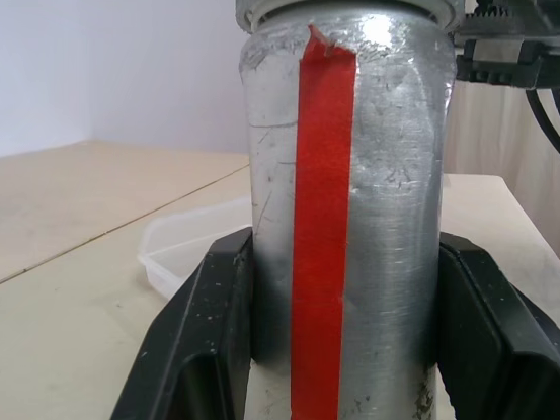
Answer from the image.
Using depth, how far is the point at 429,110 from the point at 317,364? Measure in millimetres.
50
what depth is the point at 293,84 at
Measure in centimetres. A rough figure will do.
7
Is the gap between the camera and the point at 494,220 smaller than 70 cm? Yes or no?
yes
